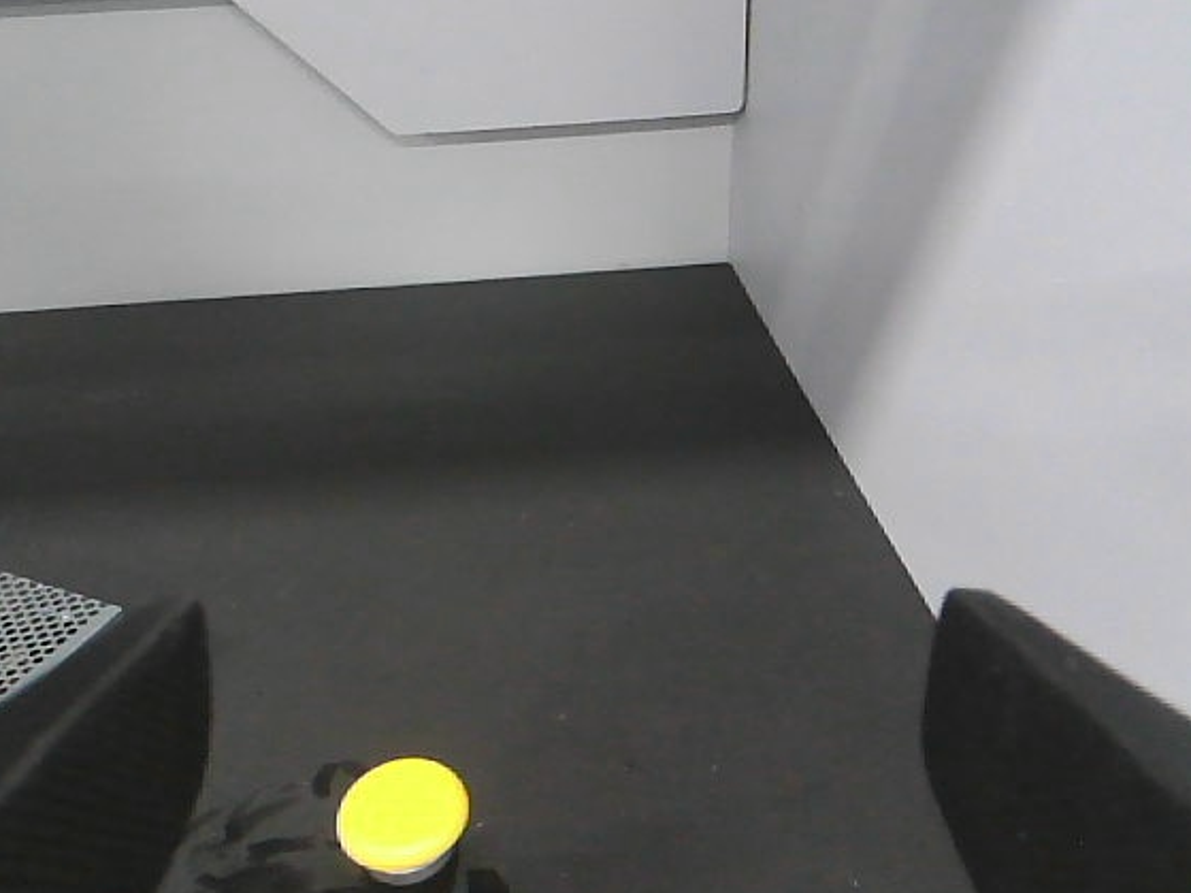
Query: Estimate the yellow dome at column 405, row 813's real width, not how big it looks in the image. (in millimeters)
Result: Just about 38 mm.
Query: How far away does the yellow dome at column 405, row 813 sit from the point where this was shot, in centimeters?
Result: The yellow dome at column 405, row 813 sits about 31.2 cm away.
